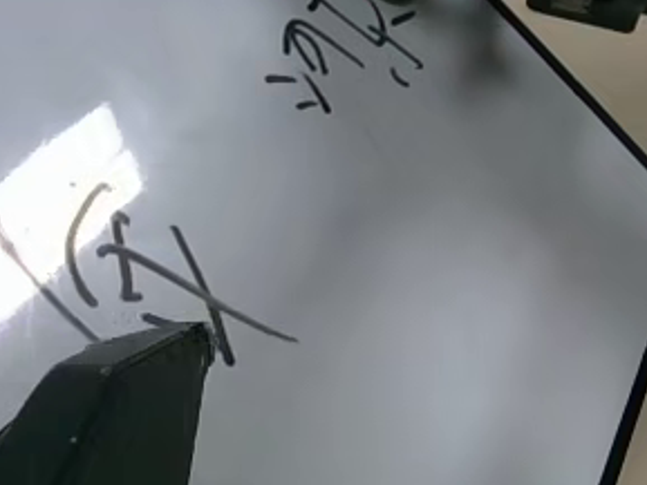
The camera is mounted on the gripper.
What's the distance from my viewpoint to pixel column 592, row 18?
approximately 199 millimetres
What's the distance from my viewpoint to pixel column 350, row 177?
approximately 213 millimetres
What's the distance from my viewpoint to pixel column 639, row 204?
approximately 277 millimetres
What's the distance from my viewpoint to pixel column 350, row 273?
approximately 201 millimetres
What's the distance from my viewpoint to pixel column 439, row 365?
approximately 205 millimetres
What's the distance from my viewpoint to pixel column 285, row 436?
approximately 176 millimetres
